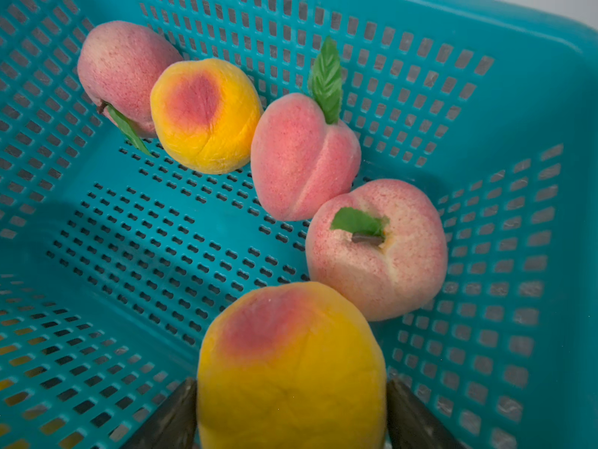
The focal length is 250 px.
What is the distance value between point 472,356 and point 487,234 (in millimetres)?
59

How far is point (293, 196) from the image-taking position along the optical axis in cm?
15.1

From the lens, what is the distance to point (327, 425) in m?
0.075

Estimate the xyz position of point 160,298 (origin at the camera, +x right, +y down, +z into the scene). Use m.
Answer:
(-0.104, 0.052, 0.187)

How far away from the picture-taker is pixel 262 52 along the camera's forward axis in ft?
0.595

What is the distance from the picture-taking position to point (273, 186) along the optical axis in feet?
0.498

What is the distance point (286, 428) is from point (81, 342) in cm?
15.3

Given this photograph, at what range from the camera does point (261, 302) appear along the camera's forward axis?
0.301 feet

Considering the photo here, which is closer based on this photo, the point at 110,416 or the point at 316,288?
the point at 316,288

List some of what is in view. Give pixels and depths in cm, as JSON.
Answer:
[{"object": "round yellow-orange red-blushed toy peach", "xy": [291, 369], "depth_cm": 7.6}, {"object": "turquoise perforated plastic basket", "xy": [582, 194], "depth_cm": 9.9}]

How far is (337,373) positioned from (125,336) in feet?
0.543

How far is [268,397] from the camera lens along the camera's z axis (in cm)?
7.4

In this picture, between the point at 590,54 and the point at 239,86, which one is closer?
the point at 590,54

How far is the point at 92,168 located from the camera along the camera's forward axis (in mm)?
222

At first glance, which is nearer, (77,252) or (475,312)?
(475,312)

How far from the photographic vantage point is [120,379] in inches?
5.56

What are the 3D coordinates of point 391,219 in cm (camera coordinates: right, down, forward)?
(4.7, -0.2, 13.0)

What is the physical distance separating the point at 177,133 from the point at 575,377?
205 millimetres
